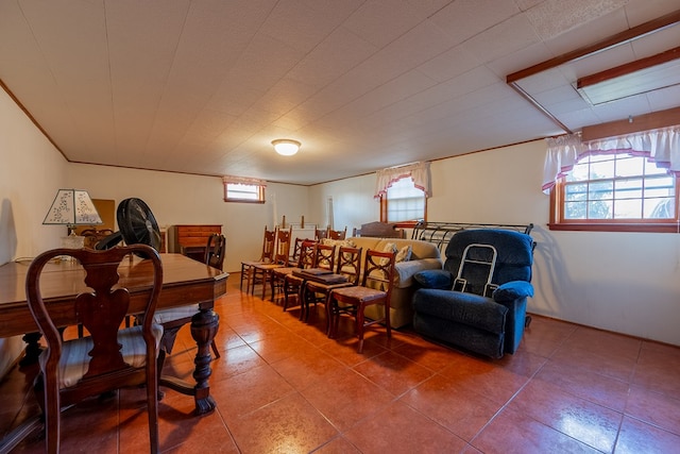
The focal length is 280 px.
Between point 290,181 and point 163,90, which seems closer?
point 163,90

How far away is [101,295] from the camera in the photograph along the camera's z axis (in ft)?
3.65

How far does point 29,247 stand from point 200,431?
2.56 meters

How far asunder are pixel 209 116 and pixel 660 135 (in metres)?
4.22

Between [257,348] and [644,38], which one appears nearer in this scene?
[644,38]

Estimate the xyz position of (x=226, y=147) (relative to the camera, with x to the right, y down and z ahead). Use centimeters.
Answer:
(-154, -108, 381)

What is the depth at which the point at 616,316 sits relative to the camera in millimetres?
2918

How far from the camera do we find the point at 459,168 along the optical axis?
4211 millimetres

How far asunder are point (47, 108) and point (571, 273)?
5547mm

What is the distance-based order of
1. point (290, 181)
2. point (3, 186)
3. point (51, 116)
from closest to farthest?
point (3, 186)
point (51, 116)
point (290, 181)

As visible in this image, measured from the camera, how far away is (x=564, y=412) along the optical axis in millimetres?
1672

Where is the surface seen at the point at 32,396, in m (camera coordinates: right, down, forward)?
(-1.93, 1.06, 1.76)

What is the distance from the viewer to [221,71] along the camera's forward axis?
193cm

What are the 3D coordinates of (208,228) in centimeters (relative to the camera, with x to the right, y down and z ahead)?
(-253, 2, 542)

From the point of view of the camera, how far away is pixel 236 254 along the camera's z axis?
20.6 feet

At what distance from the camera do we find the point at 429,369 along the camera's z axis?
7.00 feet

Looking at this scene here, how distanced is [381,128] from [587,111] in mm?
1860

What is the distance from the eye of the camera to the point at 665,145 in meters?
2.56

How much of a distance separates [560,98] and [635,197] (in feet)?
5.08

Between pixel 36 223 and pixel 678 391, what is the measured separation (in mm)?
5432

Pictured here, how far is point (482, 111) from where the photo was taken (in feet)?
8.54

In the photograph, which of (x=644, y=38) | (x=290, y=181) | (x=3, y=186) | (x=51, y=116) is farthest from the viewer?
(x=290, y=181)

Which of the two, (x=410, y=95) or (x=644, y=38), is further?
(x=410, y=95)
